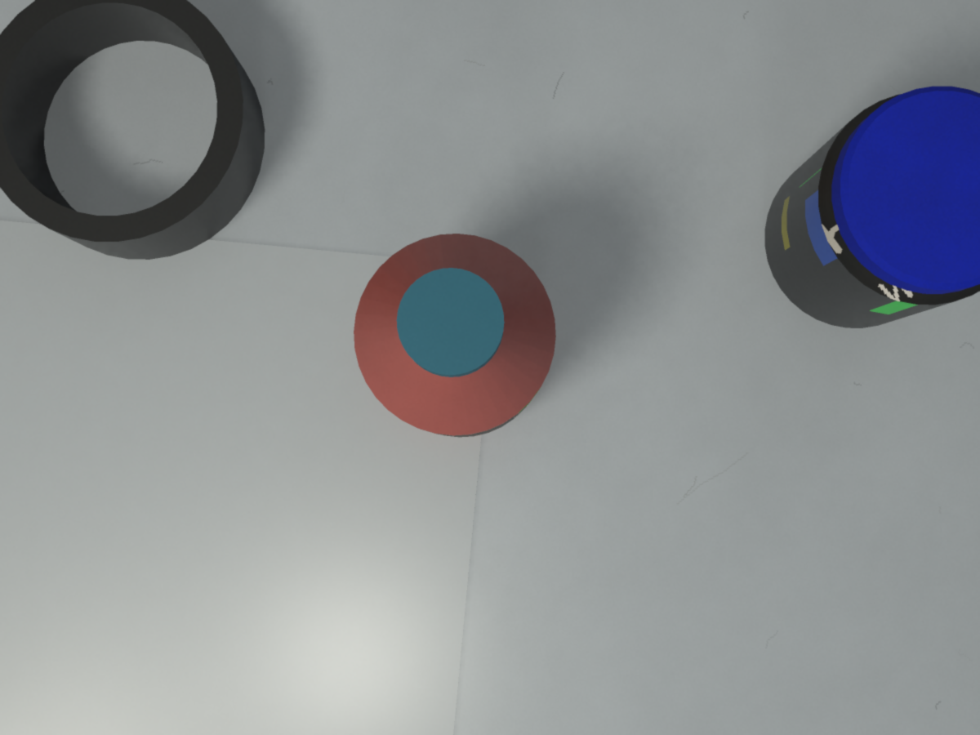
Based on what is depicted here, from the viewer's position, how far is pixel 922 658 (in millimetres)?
545

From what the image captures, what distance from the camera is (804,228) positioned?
481mm

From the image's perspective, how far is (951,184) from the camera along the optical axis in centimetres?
43.7

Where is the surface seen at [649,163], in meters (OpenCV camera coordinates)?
(0.062, -0.078, 0.555)

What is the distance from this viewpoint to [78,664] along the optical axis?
1.787 feet

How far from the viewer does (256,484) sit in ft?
1.799

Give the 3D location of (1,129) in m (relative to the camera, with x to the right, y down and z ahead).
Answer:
(-0.172, -0.084, 0.507)

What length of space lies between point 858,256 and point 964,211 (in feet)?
0.111

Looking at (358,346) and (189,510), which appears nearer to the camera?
(358,346)

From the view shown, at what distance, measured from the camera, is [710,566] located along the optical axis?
21.53 inches

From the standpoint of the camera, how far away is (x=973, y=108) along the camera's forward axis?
43.9 centimetres

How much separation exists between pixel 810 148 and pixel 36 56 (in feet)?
0.956

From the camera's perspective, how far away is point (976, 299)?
0.552 metres

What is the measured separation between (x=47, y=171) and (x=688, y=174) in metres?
0.246

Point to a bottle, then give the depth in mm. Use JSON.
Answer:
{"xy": [455, 335], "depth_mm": 402}

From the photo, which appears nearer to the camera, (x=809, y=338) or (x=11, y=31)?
(x=11, y=31)

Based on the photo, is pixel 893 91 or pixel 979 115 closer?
pixel 979 115

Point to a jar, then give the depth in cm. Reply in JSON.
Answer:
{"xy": [884, 213], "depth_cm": 43.7}

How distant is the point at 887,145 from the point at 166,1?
254mm
